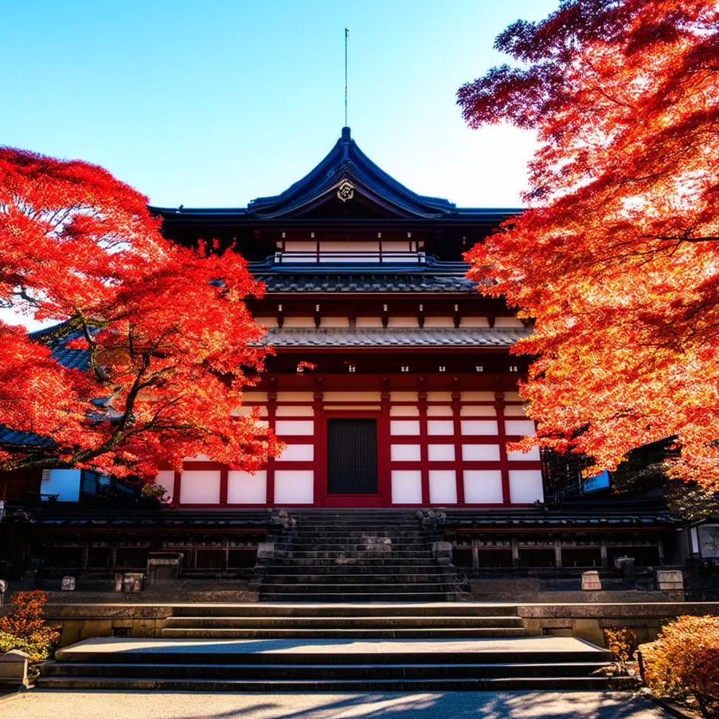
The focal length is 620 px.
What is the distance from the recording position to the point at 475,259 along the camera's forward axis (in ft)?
37.8

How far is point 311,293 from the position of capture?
2125 cm

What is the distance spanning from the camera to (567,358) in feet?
35.7

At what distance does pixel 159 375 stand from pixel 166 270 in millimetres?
2207

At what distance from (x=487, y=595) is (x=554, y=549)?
3345 millimetres

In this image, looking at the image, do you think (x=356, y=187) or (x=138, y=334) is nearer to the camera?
(x=138, y=334)

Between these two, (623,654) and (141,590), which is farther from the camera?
(141,590)

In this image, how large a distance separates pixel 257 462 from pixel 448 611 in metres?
6.83

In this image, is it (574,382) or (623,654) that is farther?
(574,382)

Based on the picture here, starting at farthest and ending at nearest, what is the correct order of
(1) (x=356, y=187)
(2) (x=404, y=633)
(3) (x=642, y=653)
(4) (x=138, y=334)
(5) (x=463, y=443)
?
(1) (x=356, y=187)
(5) (x=463, y=443)
(4) (x=138, y=334)
(2) (x=404, y=633)
(3) (x=642, y=653)

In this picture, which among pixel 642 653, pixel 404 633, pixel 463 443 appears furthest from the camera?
pixel 463 443

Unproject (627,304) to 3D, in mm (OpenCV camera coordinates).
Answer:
(4118, -845, 9606)

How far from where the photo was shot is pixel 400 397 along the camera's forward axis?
20461 mm

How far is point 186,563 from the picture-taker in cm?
1627

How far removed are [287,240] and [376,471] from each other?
10806 mm

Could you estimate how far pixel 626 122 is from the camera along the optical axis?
829 cm

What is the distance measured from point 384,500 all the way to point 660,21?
15037mm

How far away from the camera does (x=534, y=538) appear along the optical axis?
16400 millimetres

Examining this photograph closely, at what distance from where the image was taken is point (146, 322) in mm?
12195

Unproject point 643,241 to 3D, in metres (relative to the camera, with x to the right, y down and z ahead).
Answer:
(3.73, -1.55, 8.21)

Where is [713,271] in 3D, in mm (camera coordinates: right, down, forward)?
(5095, -1262, 9018)

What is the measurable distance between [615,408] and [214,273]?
8.66 m

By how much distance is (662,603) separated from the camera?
36.7ft
